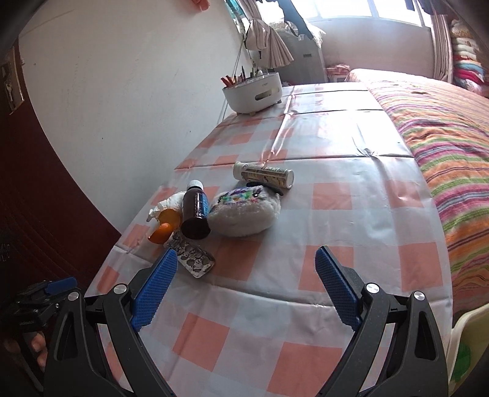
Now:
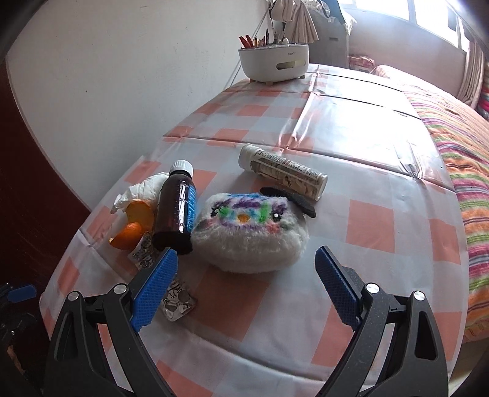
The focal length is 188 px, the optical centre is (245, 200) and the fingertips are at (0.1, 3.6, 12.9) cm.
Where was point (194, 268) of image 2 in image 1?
[212, 242]
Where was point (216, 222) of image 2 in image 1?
[221, 204]
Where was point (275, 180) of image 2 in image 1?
[259, 181]
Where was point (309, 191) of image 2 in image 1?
[281, 182]
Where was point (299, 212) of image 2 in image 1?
[272, 192]
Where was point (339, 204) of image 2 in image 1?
[305, 187]
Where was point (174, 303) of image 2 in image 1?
[199, 267]
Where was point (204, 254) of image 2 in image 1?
[217, 227]
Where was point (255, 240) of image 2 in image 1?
[244, 208]
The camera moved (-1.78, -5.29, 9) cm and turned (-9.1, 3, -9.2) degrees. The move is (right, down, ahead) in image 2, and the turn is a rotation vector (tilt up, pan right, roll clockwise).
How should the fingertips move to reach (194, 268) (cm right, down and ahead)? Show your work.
Same point in image 1: (212, 242)
Lens distortion: small
With the camera's turn undone = (212, 242) rotated by (9.1, -3, 9.2) degrees = (199, 205)
Disparity in y = 205 - 268 = -63 px
Pixels from centre = 205 - 200 = 5 px
Depth = (focal length * move down - pixels from centre * move ahead) / disparity = (188 * (-5.29) - 5 * 9) / (-63) = (-994.52 - 45) / (-63) = -1039.52 / (-63) = 16.5 cm
Right of the camera: about -4.9 cm
Down from the camera: about 6.4 cm
Offset = (right, down, depth) - fingertips = (-4.9, 6.4, 16.5) - (0.1, 3.6, 12.9) = (-5.0, 2.8, 3.6) cm
Would the fingertips close on that exact spot? no
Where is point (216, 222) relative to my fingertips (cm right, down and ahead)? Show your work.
Same point in image 1: (221, 204)
Lens distortion: small
With the camera's turn undone = (221, 204) rotated by (9.1, -3, 9.2) degrees = (213, 169)
Disparity in y = 169 - 222 = -53 px
Pixels from centre = 169 - 200 = -31 px
Depth = (focal length * move down - pixels from centre * move ahead) / disparity = (188 * (-5.29) - (-31) * 9) / (-53) = (-994.52 - (-279)) / (-53) = -715.52 / (-53) = 13.5 cm
Right of the camera = (x - centre x) * depth / focal length = (216 - 245) * 13.5 / 188 = -2.1 cm
Down from the camera = (y - centre y) * depth / focal length = (222 - 200) * 13.5 / 188 = 1.6 cm
Offset = (right, down, depth) - fingertips = (-2.1, 1.6, 13.5) - (0.1, 3.6, 12.9) = (-2.2, -2.0, 0.6) cm
Would the fingertips close on that exact spot? no
